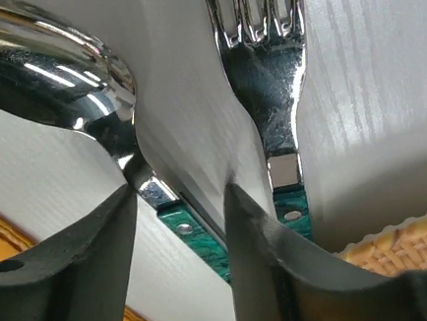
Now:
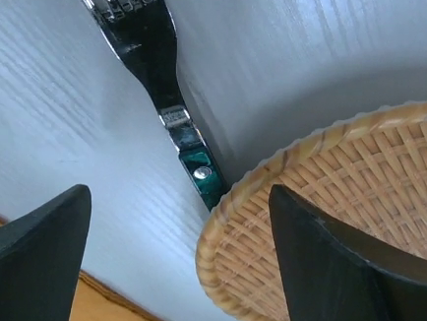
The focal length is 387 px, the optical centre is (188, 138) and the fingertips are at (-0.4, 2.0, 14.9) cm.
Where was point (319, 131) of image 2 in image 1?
out of view
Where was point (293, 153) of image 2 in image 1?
[406, 232]
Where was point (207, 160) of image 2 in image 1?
[304, 204]
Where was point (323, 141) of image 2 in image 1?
out of view
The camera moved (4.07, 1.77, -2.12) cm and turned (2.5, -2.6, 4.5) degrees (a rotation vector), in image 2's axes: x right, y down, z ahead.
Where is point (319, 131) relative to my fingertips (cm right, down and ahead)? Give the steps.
Same point in image 1: out of view, so can't triangulate
Depth ≈ 13.5 cm
Right of the camera = (x − centre x) × depth / focal length = (319 − 188) × 13.5 / 387 = 4.6 cm
Down from the camera = (y − centre y) × depth / focal length = (131 − 138) × 13.5 / 387 = -0.2 cm
Offset = (right, down, depth) − fingertips = (4.6, -0.2, 13.5) − (-0.4, 2.0, 14.9) = (5.0, -2.2, -1.4) cm
Between the fingers? no
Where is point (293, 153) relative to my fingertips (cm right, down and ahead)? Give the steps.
Same point in image 1: (406, 232)
Lens distortion: small
With the camera's turn undone = (406, 232) rotated by (-2.5, 2.6, -4.5) degrees = (440, 234)
Disparity in x = 440 − 293 = 147 px
Pixels from centre = 440 − 188 = 252 px
Depth = (focal length × move right − pixels from centre × move ahead) / disparity = (387 × 4.07 − 252 × (-2.12)) / 147 = (1575.09 − (-534.24)) / 147 = 2109.33 / 147 = 14.3 cm
Right of the camera = (x − centre x) × depth / focal length = (293 − 188) × 14.3 / 387 = 3.9 cm
Down from the camera = (y − centre y) × depth / focal length = (153 − 138) × 14.3 / 387 = 0.6 cm
Offset = (right, down, depth) − fingertips = (3.9, 0.6, 14.3) − (-0.4, 2.0, 14.9) = (4.3, -1.4, -0.6) cm
Between the fingers? maybe
